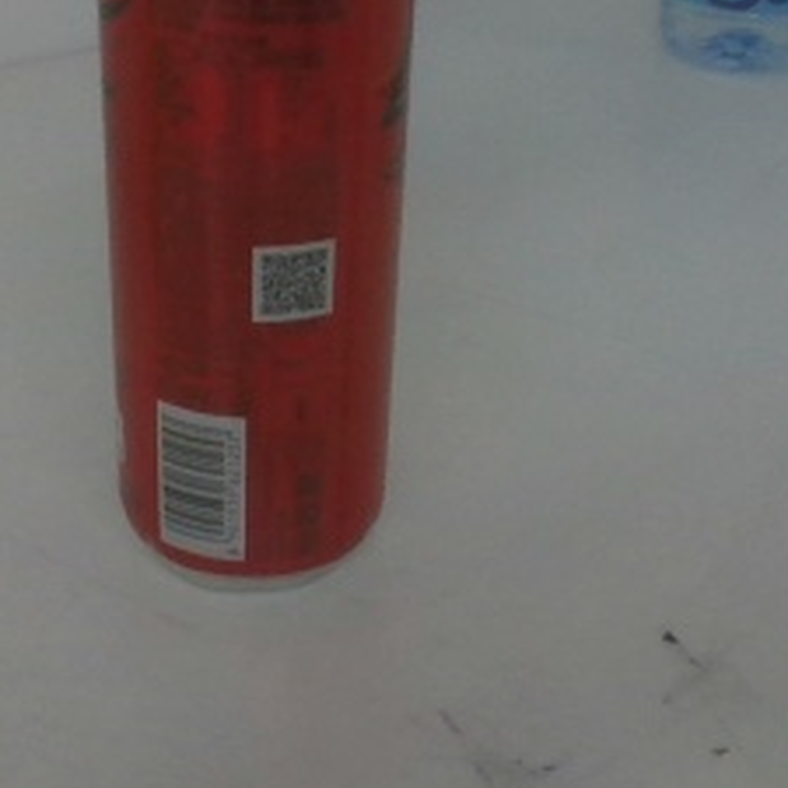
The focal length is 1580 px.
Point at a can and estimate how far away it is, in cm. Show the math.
Position in the image: (250, 176)
Endpoints: (106, 182), (401, 182)
Size in the image = 401 - 106 = 295 px
Real size: about 5.5 cm
Depth = focal length * real size / size in the image = 1580 * 5.5 / 295 = 29.5 cm
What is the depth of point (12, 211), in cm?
48.3
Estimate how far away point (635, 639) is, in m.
0.321
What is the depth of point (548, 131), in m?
0.536
